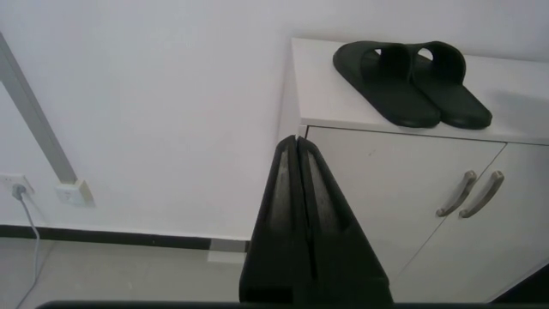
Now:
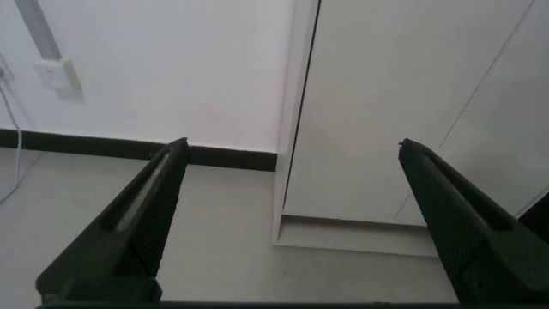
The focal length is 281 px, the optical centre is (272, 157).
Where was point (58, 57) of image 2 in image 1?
[75, 180]
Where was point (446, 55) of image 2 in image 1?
[382, 252]
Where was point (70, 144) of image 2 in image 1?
[81, 236]
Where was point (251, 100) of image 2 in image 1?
[240, 208]
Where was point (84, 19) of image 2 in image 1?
[98, 157]
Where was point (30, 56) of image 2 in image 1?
[50, 179]
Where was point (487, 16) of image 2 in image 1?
[408, 238]
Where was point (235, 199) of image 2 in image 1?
[226, 284]
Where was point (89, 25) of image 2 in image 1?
[102, 161]
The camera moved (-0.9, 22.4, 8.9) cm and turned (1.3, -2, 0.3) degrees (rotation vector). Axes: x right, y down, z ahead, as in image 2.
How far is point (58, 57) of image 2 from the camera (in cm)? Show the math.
Match in image 1: (75, 180)
Lens distortion: small
Without the rotation = (75, 180) rotated by (-1.3, 2, -0.3) degrees = (89, 187)
Disparity in y = 187 - 57 = 130 px
Pixels from centre = 187 - 157 = 30 px
Depth = (focal length · move down - pixels from centre · move ahead) / disparity = (281 · 22.4 - 30 · 8.9) / 130 = (6294.4 - 267) / 130 = 6027.4 / 130 = 46.4 cm
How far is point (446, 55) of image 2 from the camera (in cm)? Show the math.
Match in image 1: (382, 252)
Lens distortion: small
Without the rotation = (382, 252) rotated by (-1.3, 2, -0.3) degrees = (395, 260)
Disparity in y = 260 - 55 = 205 px
Pixels from centre = 260 - 157 = 103 px
Depth = (focal length · move down - pixels from centre · move ahead) / disparity = (281 · 22.4 - 103 · 8.9) / 205 = (6294.4 - 916.7) / 205 = 5377.7 / 205 = 26.2 cm
